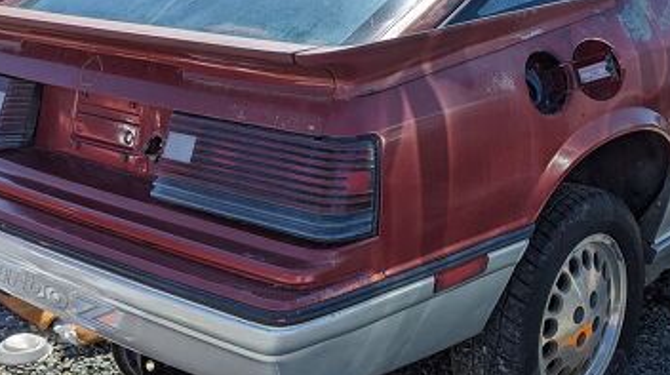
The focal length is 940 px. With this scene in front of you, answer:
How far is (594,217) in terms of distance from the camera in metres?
2.27

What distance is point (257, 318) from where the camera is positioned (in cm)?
175

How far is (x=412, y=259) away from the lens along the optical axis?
1.87 metres

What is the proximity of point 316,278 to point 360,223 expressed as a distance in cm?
14

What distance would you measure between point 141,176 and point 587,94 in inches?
41.8

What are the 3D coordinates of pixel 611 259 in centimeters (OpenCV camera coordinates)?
(73, 19, 245)

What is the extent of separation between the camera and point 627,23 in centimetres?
239

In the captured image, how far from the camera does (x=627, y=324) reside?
8.39 feet

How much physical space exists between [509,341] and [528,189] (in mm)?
355

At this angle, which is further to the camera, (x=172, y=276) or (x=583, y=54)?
(x=583, y=54)

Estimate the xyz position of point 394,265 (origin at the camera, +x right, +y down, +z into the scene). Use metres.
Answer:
(0.12, 0.15, 1.85)

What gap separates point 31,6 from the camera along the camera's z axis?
2.62m

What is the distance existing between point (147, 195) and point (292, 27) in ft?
1.60

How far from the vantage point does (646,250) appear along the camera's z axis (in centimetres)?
264

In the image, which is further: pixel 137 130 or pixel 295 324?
pixel 137 130

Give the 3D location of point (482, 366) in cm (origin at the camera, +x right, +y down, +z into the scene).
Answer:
(34, 41, 217)

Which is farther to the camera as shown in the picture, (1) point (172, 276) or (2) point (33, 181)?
(2) point (33, 181)

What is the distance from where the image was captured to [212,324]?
5.91 ft

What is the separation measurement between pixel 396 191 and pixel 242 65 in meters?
0.39

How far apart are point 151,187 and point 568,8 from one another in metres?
1.06

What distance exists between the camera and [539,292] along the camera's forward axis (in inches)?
85.0
